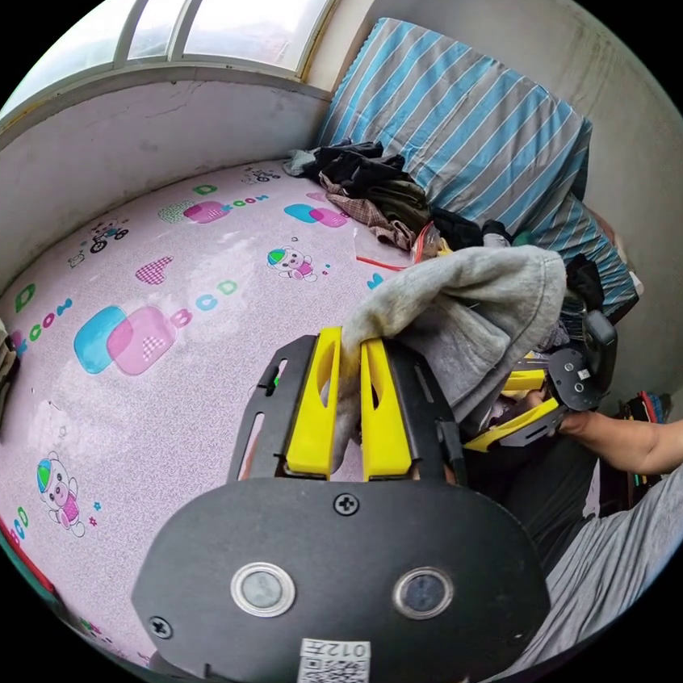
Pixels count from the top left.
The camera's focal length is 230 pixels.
### Give an estimate of the distance between the spot at pixel (185, 198) and the spot at pixel (466, 172). Give it in centimetres.
Approx. 131.9 cm.

### Give an estimate of the distance between the spot at pixel (397, 239) and the spot at pixel (148, 443). Give it in centimetres.
Approx. 97.8 cm.

### Give an estimate of the distance between the spot at pixel (395, 469) and the spot at pixel (140, 355). Give it in centimetres.
Approx. 47.9 cm.

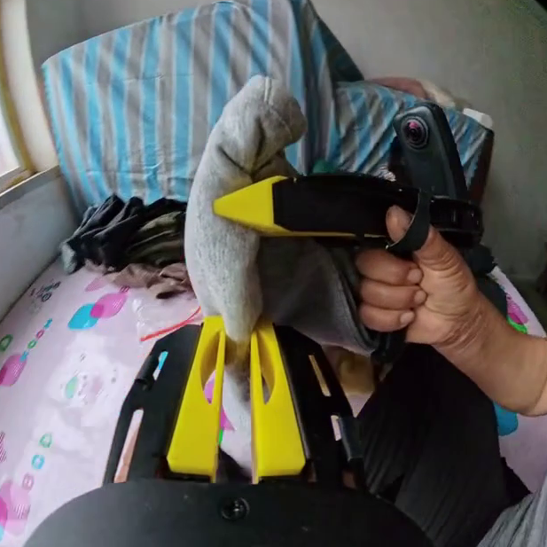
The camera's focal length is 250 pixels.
### Give an estimate of the distance between the spot at pixel (357, 167) and the spot at pixel (36, 494). Give it in centimetres.
Approx. 176.2 cm.

### Give an estimate of the distance between the spot at pixel (91, 183) and the spot at pixel (36, 264). Give it in centimetres.
Approx. 55.5 cm.

### Give an estimate of the distance between the spot at pixel (60, 191) and the spot at pixel (71, 175). Give it in centimetres.
Approx. 14.3 cm.

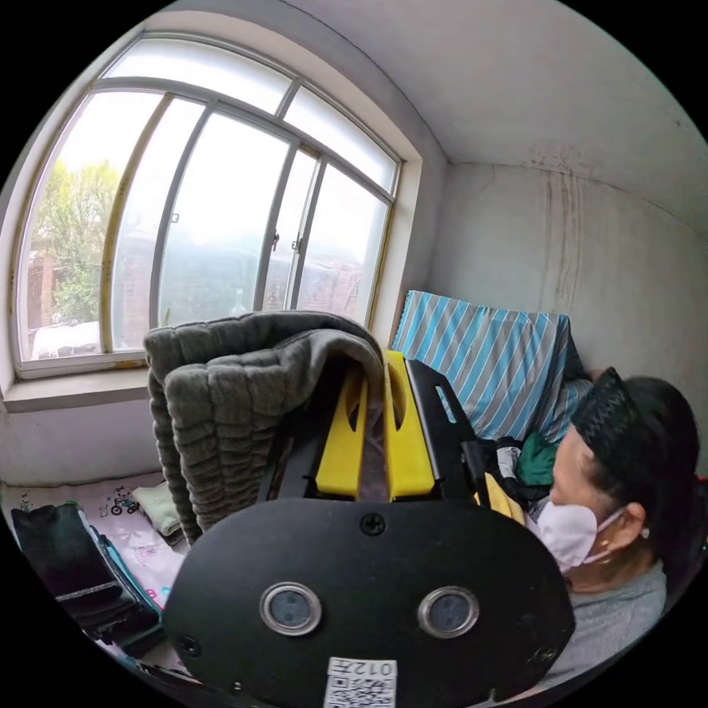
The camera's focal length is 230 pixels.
### Give an estimate of the distance between the spot at pixel (542, 489) and the spot at pixel (403, 304). Give it in centimetres.
Approx. 196.2 cm.

### Give an estimate of the distance between the spot at pixel (497, 415) and the spot at pixel (431, 467). Give it in centimetres.
Approx. 177.2 cm.

### Give an estimate of the distance between the spot at pixel (403, 321) and the spot at pixel (503, 470). Give it in centimetres.
Approx. 147.2 cm.

